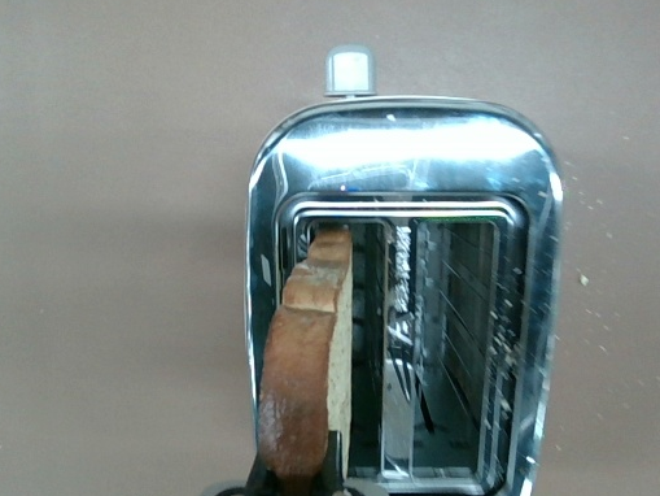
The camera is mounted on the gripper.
the surface at x=464, y=113 camera distance (cm) = 22.4
the surface at x=533, y=160 range from camera (cm) = 22.6
the surface at x=236, y=427 or the surface at x=543, y=140 farther away = surface at x=236, y=427
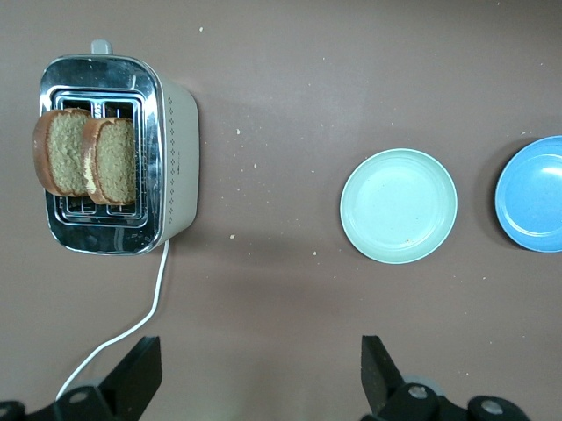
the surface at x=270, y=194 camera distance (cm) = 59.7
the surface at x=370, y=241 range from camera (cm) = 59.5
the surface at x=536, y=143 or the surface at x=392, y=339 farther away = surface at x=392, y=339
